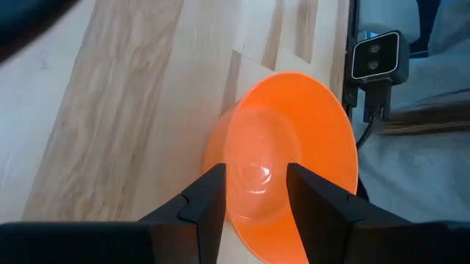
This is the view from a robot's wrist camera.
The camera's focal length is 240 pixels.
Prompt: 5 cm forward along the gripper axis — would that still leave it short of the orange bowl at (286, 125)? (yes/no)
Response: Yes.

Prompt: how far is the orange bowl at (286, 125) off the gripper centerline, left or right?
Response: 3.1 cm to the right.

